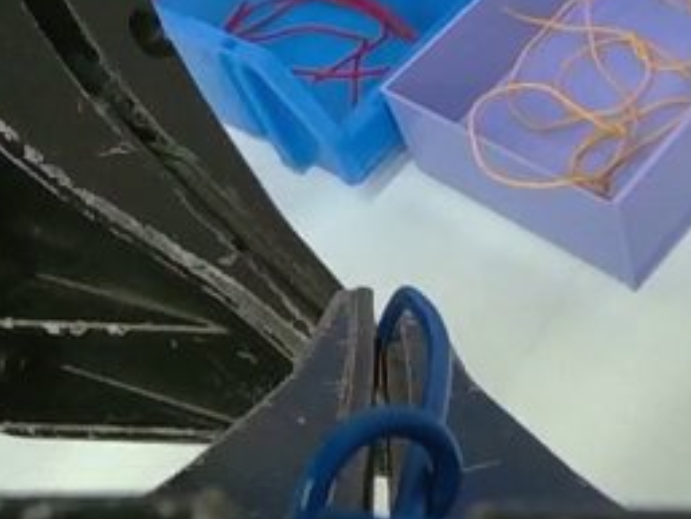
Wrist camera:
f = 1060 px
Between point (654, 44) and point (582, 361), the object deeper in the scene is point (654, 44).
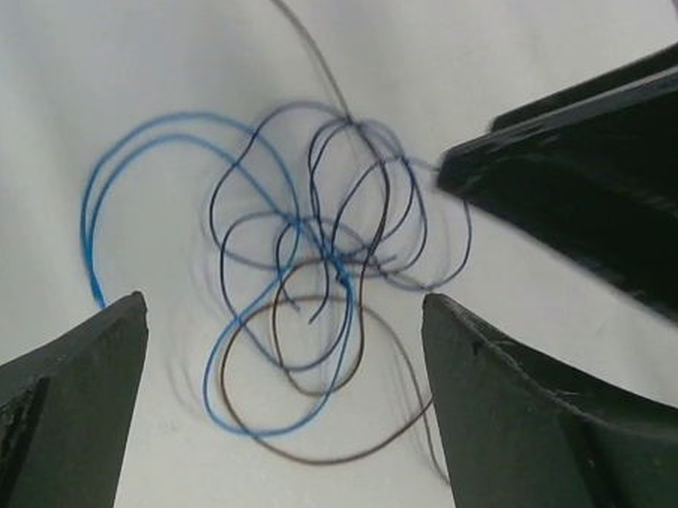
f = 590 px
Between point (525, 370) and point (345, 475), the object deeper in the scene is point (345, 475).
